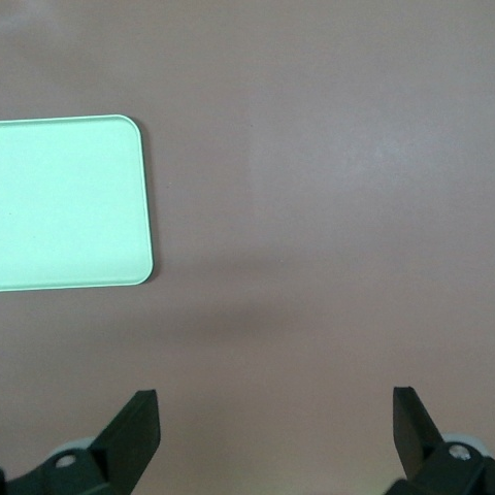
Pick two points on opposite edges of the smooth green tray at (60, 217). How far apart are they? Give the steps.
Actual span ≈ 26.5 cm
Opposite edges: (53, 119), (62, 287)
Apparent span = √((62 − 53)² + (287 − 119)²) = 168 px
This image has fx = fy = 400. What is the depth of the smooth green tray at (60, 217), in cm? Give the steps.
Distance = focal length × actual span / apparent span = 400 × 26.5 / 168 = 63.1 cm
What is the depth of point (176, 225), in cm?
63.4
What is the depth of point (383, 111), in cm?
61.0
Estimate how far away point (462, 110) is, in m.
0.608
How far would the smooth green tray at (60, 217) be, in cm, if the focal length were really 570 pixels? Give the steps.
Distance = focal length × actual span / apparent span = 570 × 26.5 / 168 = 89.9 cm
